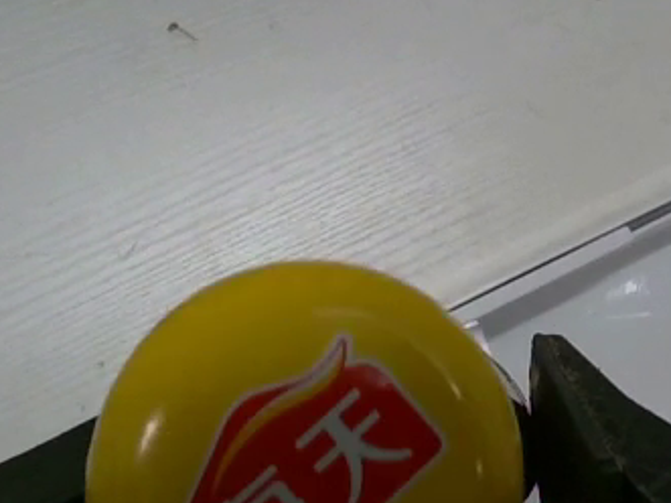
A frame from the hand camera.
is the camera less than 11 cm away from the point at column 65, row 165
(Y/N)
N

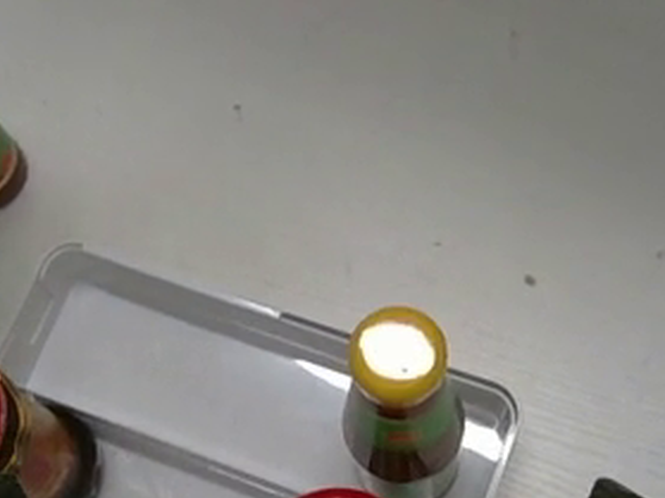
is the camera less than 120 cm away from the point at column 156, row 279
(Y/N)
Y

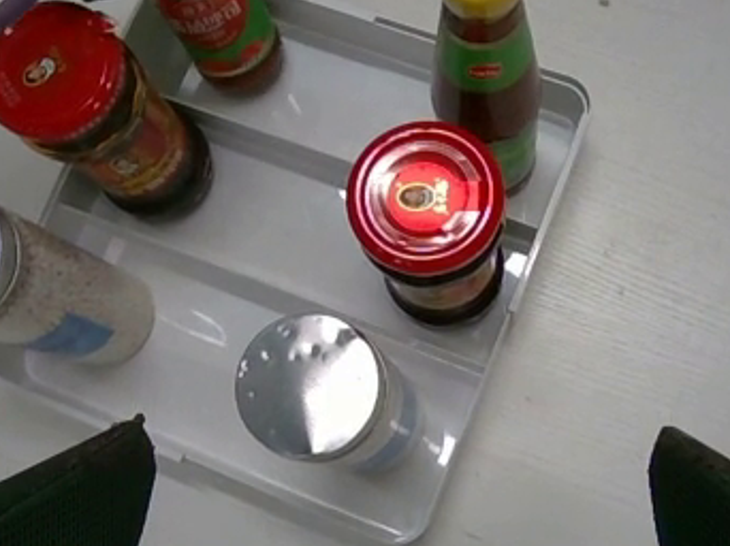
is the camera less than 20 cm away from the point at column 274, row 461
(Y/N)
N

